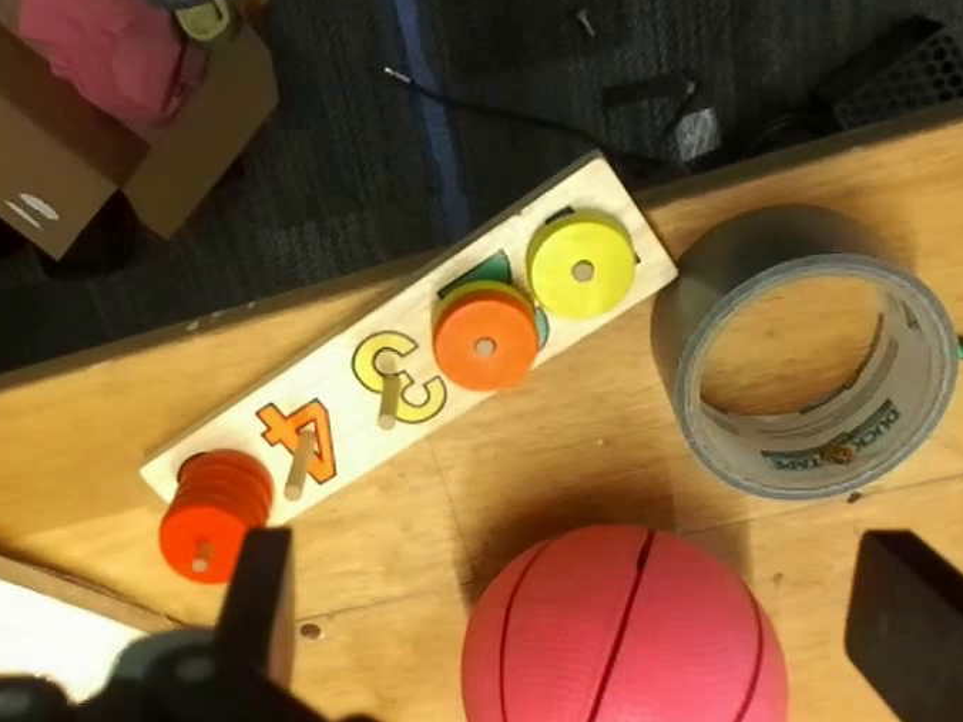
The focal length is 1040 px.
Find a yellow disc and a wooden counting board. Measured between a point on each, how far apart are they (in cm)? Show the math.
Yellow disc: at (580, 255), depth ≈ 35.4 cm
Wooden counting board: at (492, 312), depth ≈ 35.4 cm
Gap in the image plane ≈ 3.6 cm
Depth gap = 35.4 - 35.4 = 0.0 cm
Distance = √(gap in the image plane² + depth gap²) = √(3.6² + 0.0²) = 3.6 cm
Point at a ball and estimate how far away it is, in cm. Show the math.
Pixel: (624, 668)
Opposite edges: (462, 669), (781, 656)
Span in pixels = √((781 - 462)² + (669 - 656)²) = 319 px
Physical span ≈ 11.2 cm
Distance from the camera = focal length × physical span / span in pixels = 1040 × 11.2 / 319 = 36.5 cm
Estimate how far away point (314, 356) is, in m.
0.389
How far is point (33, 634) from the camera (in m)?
0.450
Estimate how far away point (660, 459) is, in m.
0.418
